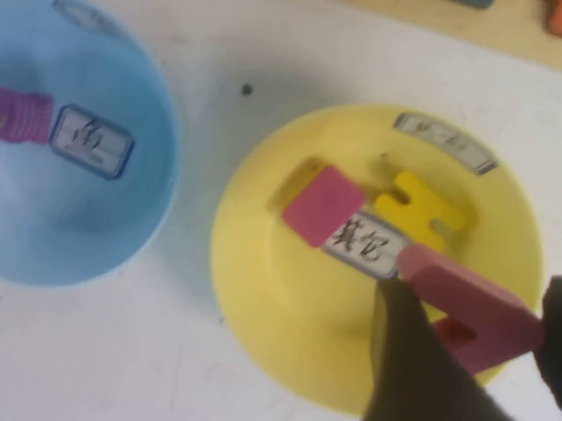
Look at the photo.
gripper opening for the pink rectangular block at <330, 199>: 0.9 in
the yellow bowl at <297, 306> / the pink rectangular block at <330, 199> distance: 2.1 in
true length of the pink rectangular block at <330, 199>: 1.2 in
